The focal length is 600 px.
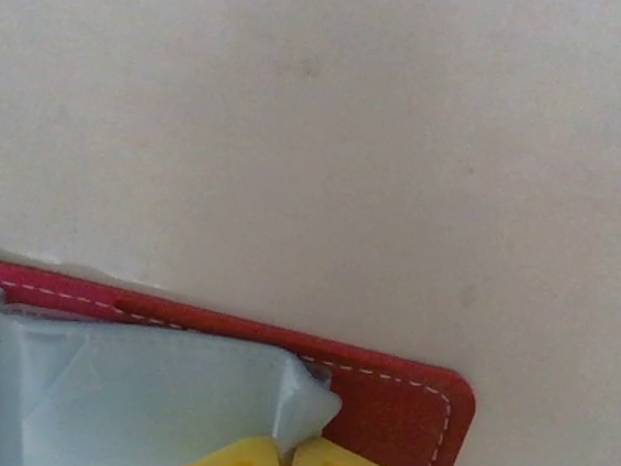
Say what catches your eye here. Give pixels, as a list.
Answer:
- clear sleeve [306,413]

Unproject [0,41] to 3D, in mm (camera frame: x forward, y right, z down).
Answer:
(81, -43, -27)

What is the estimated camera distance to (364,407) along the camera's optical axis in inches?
3.66

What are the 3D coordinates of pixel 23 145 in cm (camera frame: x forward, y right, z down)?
(8.5, -4.2, -1.3)

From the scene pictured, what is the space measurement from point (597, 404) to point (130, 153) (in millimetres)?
81

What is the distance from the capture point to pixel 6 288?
0.088m

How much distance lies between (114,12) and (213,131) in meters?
0.020

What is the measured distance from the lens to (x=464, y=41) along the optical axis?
0.264ft

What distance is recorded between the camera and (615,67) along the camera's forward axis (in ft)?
0.266

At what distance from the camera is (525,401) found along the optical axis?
0.312ft

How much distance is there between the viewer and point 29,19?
0.264 ft

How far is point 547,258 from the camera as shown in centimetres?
8.9

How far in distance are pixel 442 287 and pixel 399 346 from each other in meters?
0.012

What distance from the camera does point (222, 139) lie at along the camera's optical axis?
3.34 inches

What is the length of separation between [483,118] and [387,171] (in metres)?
0.015
